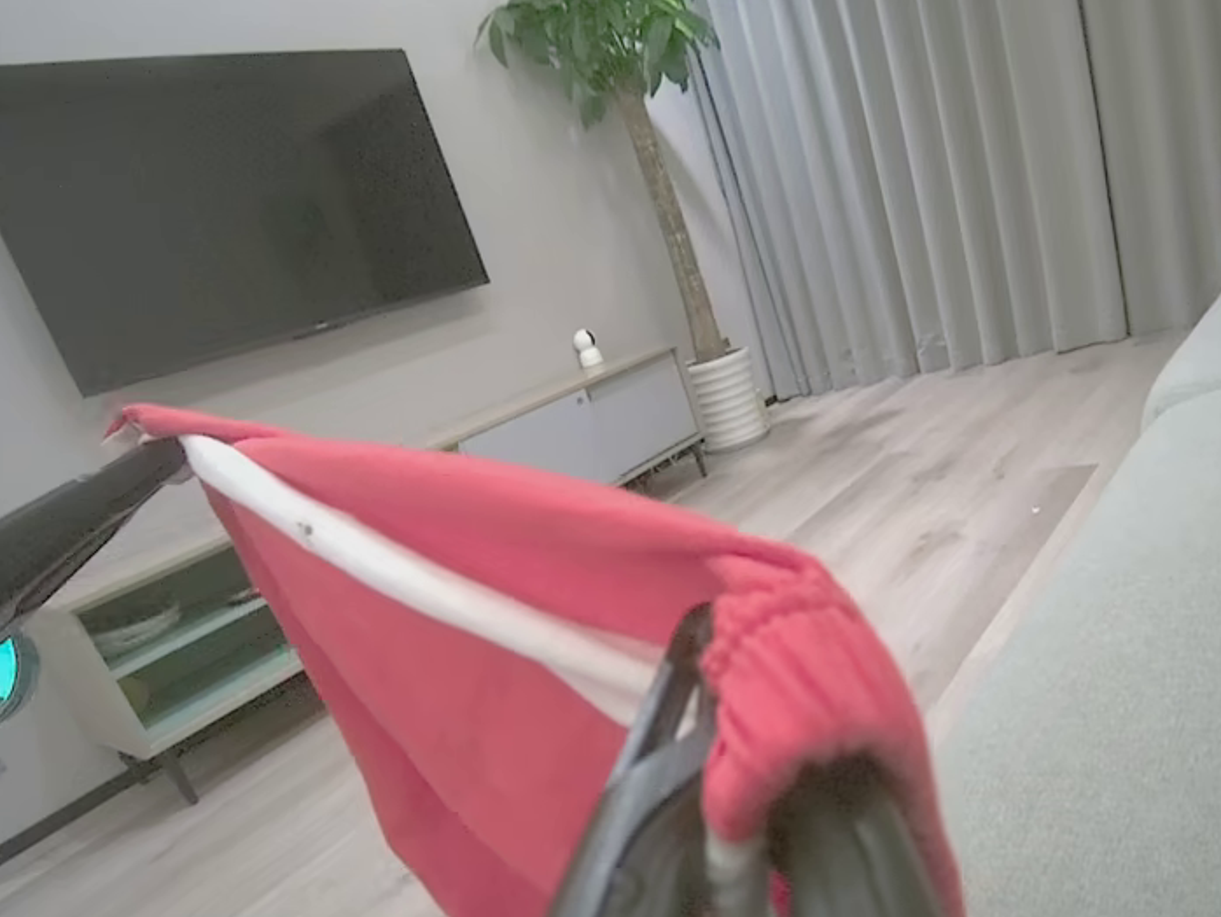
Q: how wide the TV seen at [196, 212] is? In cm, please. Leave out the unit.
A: 73.4
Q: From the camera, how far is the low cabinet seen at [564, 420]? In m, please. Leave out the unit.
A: 2.689
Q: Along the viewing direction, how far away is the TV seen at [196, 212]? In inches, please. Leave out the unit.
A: 84.1
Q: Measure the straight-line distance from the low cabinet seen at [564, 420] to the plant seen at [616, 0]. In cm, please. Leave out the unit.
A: 152.8
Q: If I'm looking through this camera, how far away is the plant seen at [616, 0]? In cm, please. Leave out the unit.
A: 295.3
